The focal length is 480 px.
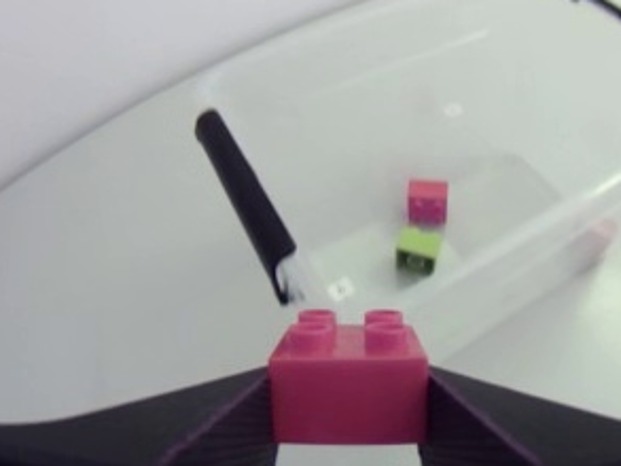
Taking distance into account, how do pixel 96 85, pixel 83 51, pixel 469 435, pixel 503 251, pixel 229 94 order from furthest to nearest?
pixel 96 85
pixel 83 51
pixel 229 94
pixel 503 251
pixel 469 435

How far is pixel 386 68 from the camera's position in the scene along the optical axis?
1.001 ft

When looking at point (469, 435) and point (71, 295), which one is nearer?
point (469, 435)

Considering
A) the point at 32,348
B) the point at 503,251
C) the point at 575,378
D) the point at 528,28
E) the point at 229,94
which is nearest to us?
the point at 503,251

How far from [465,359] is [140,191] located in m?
0.350

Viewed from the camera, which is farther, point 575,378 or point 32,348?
point 32,348

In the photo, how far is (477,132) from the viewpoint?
0.445 m

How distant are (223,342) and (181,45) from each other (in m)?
0.391

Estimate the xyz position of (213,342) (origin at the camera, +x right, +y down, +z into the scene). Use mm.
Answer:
(-77, 84, 362)

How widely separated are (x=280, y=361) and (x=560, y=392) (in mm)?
279

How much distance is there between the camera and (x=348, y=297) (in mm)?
363

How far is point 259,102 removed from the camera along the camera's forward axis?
0.285 metres

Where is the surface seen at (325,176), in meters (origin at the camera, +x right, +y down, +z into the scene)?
(0.013, -0.052, 0.441)

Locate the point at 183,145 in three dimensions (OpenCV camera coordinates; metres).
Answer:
(-0.139, -0.096, 0.506)

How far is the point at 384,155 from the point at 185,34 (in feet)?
1.012

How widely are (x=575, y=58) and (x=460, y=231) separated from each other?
17.3 cm

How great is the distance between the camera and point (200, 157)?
0.488 m

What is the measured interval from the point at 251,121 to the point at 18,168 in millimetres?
426

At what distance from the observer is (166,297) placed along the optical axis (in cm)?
39.3

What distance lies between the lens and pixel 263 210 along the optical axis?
7.50 inches

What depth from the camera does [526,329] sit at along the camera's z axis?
0.322 m

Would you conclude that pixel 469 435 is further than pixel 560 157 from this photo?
No

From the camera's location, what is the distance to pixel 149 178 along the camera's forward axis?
0.484 m
